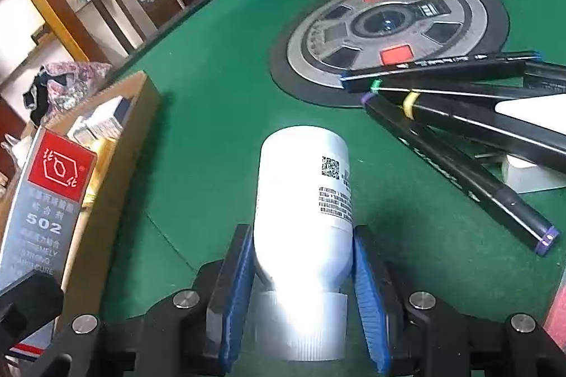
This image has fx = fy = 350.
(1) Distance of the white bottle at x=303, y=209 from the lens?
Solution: 4.2 inches.
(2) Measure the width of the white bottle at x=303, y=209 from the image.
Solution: 1.2 inches.
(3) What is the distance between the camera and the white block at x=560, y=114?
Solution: 5.5 inches.
